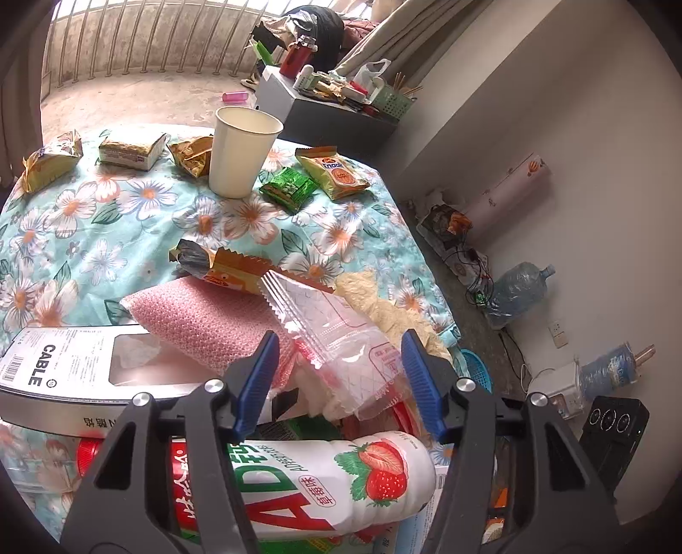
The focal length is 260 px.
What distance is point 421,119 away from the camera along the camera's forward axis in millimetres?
1098

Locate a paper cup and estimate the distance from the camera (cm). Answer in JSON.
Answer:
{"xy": [241, 151], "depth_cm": 21.5}

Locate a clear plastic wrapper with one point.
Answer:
[337, 337]

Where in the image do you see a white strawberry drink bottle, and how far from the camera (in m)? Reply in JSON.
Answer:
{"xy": [316, 482], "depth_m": 0.092}

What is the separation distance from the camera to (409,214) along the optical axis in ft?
4.863

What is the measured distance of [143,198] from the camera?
195 mm

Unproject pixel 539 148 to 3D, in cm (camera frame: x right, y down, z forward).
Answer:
(119.0, -73.8, 112.0)

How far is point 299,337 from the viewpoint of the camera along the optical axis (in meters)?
0.114

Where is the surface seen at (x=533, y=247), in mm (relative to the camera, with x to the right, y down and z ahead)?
(1167, -142, 1293)

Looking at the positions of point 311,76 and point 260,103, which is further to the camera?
point 260,103

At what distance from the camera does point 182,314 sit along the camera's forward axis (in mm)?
112

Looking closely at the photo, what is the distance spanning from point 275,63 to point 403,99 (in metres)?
0.729

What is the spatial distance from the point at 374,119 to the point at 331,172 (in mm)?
804

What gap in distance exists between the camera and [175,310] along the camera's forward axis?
4.44 inches

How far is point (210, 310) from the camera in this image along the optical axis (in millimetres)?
121

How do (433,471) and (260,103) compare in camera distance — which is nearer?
(433,471)

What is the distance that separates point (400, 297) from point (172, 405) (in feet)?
0.891

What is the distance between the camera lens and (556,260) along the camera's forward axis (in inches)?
46.54

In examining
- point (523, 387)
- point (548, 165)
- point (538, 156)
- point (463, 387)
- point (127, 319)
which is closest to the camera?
point (463, 387)

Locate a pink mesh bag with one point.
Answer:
(213, 320)

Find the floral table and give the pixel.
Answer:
(85, 239)

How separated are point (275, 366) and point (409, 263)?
27.8cm

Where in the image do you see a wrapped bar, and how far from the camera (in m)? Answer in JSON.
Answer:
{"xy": [230, 266], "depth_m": 0.128}
